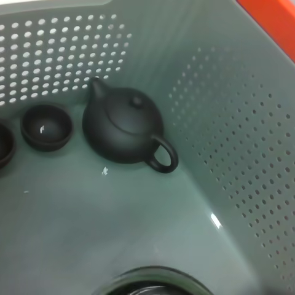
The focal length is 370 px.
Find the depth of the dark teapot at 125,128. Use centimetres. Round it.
34 centimetres

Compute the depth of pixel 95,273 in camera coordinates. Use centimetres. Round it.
31 centimetres

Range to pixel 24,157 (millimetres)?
334 millimetres

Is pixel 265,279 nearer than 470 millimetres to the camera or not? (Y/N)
Y

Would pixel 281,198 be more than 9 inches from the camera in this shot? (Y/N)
Y

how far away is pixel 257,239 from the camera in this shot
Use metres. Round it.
0.34 metres

